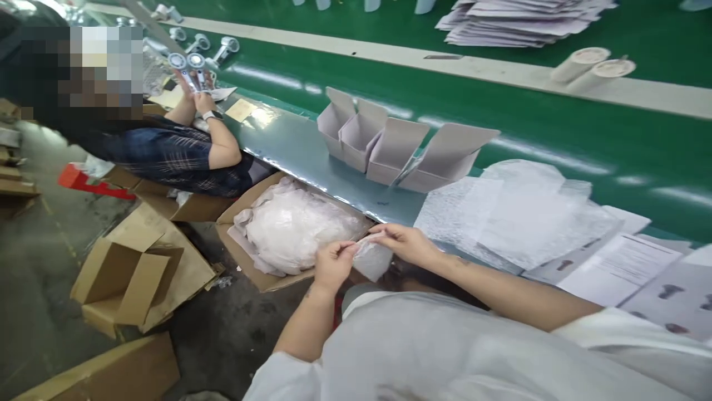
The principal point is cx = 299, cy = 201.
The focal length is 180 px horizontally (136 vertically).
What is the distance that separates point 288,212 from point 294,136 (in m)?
1.143

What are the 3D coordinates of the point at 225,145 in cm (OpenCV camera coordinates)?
(-27.3, -27.7, 64.9)

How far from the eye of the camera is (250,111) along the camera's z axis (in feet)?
2.366

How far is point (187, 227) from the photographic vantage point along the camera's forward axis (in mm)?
1831

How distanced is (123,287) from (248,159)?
1.482 m

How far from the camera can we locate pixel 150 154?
1.672 ft

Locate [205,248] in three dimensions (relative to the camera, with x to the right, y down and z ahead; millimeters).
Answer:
(-954, 636, 1792)

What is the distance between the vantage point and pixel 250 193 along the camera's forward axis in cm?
75.3

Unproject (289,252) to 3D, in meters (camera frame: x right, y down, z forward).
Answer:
(-0.039, 0.268, 0.694)

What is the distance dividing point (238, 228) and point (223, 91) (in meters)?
0.805

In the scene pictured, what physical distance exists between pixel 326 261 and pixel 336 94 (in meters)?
0.441

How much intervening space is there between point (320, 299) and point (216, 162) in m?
0.624

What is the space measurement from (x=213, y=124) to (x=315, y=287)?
2.498 feet

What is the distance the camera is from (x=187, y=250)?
1.483 metres

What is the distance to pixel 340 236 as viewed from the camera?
2.278ft

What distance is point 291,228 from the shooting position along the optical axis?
2.314 feet

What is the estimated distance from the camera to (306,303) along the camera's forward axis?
12.12 inches

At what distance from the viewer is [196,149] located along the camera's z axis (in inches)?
22.28
